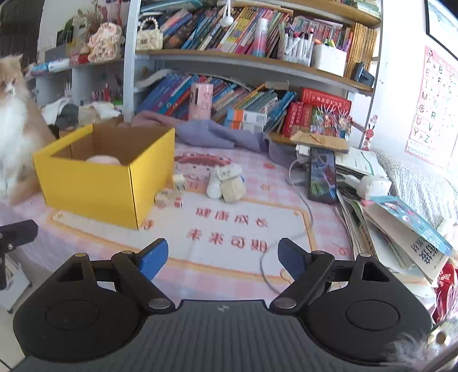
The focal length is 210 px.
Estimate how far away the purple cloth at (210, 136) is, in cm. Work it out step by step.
Physical size ≈ 9.2 cm
Edge pixels: (208, 147), (214, 121)
Size in pixels = √((214 − 208)² + (147 − 121)²) = 27 px
Depth = focal length × physical size / size in pixels = 210 × 9.2 / 27 = 71.6 cm
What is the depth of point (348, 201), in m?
0.45
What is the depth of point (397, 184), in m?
0.72
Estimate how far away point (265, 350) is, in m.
0.04
